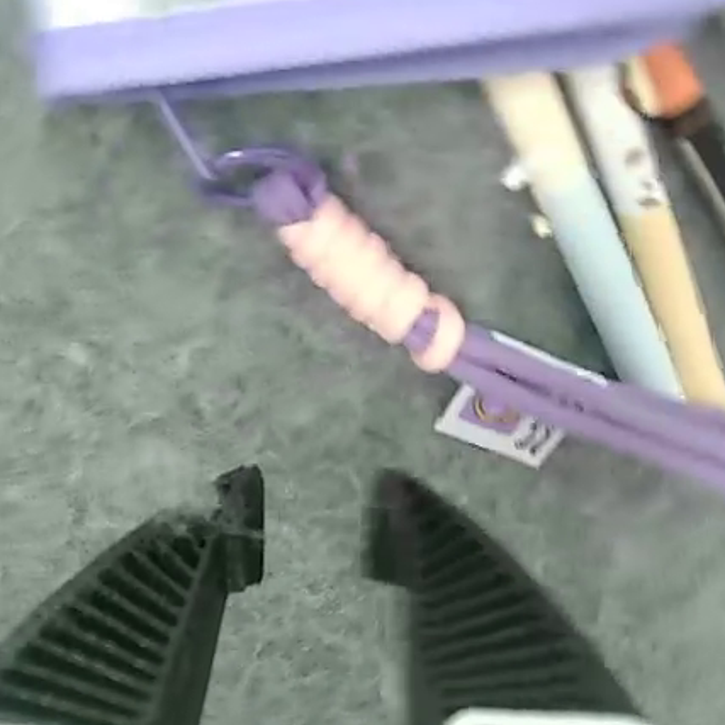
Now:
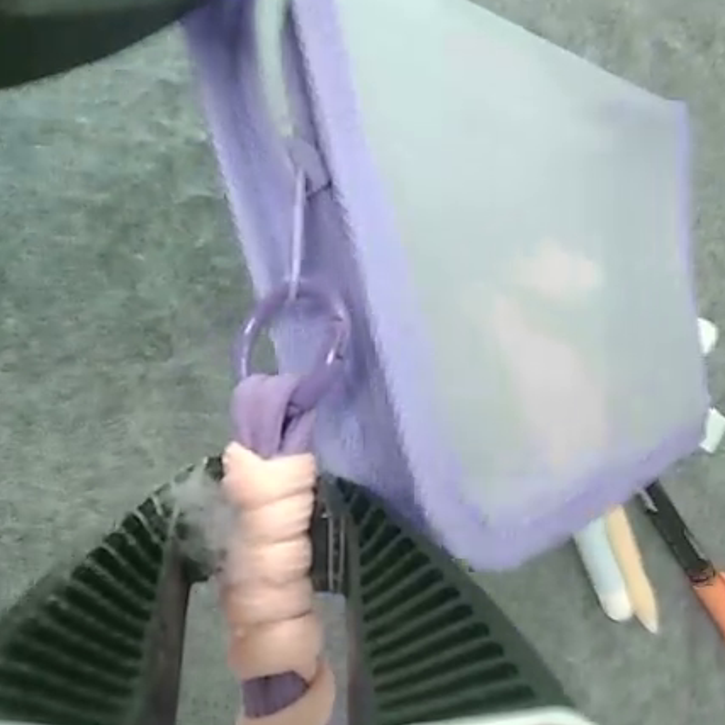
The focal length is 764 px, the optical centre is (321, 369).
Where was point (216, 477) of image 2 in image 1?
moved
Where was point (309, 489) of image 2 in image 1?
moved
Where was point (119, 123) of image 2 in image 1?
out of view
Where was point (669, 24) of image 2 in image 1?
out of view
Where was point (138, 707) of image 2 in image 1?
on the gripper
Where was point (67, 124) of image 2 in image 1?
out of view
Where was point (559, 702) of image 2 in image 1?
on the gripper
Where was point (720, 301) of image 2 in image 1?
out of view
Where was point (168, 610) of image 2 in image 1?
on the gripper
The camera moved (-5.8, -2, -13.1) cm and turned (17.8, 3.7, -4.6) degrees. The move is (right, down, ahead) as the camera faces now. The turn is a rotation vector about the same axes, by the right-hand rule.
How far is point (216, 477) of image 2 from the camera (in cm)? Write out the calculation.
Same point in image 1: it moved, so can't triangulate
Depth ≈ 12.3 cm
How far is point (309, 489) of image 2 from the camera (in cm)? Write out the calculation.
Same point in image 1: it moved, so can't triangulate
Depth ≈ 12.6 cm
